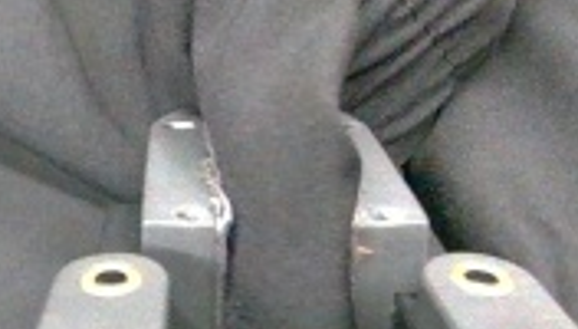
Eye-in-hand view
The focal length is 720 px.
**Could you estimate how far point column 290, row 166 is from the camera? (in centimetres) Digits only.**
8.1

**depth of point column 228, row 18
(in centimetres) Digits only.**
9.0

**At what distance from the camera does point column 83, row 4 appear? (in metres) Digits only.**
0.108

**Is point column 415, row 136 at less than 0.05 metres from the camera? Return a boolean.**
false

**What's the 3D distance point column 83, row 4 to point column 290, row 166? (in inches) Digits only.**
1.9

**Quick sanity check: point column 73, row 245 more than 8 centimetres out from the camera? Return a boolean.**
true

